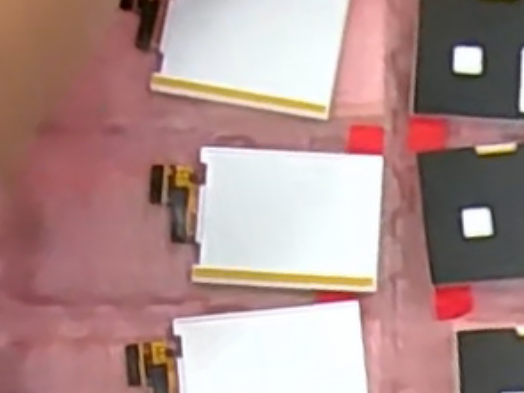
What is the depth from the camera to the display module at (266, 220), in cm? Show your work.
Edge pixels: (150, 203), (381, 216)
Real span across the view ≈ 5.9 cm
Span in the image = sqrt((381 - 150)^2 + (216 - 203)^2) = 231 px
Focal length ≈ 1090 px
Distance = focal length * real span / span in the image = 1090 * 5.9 / 231 = 27.8 cm
